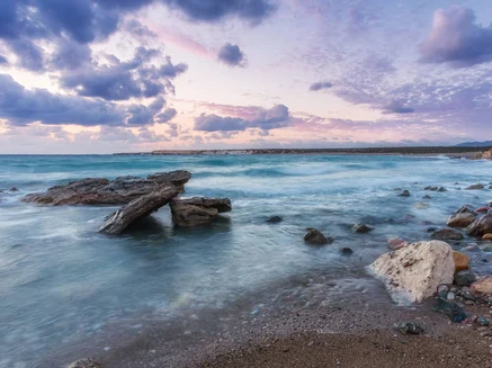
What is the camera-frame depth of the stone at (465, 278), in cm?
546.1
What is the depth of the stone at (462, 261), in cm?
607.4
